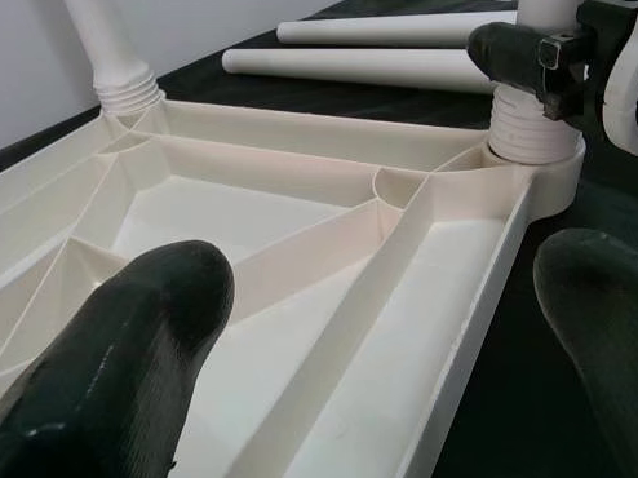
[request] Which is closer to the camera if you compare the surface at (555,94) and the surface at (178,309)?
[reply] The surface at (178,309)
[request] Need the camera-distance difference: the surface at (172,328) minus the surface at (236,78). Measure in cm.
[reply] Around -57 centimeters
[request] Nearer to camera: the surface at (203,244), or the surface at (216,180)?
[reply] The surface at (203,244)
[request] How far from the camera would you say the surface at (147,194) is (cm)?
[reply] Around 41 centimeters
